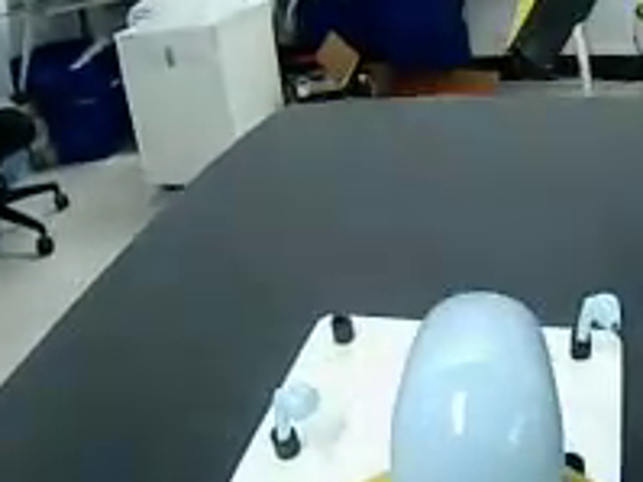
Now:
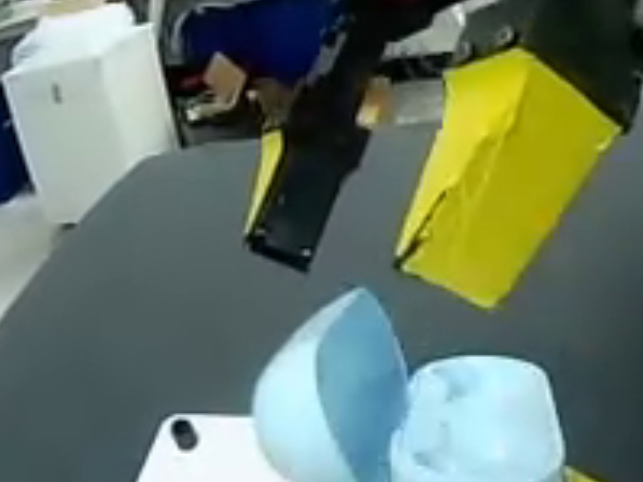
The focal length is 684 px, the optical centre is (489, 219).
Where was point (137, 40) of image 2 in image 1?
[254, 13]
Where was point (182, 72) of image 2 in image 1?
[294, 50]
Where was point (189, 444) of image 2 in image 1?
[345, 338]
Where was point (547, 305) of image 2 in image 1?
out of view
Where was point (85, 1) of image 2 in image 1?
out of view
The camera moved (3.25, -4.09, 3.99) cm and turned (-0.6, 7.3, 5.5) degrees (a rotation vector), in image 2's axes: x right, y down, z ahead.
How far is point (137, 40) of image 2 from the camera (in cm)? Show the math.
Match in image 1: (254, 13)
Lens distortion: too large to triangulate
Depth ≈ 200.2 cm
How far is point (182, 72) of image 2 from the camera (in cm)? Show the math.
Match in image 1: (294, 50)
Lens distortion: too large to triangulate
Depth ≈ 245.1 cm
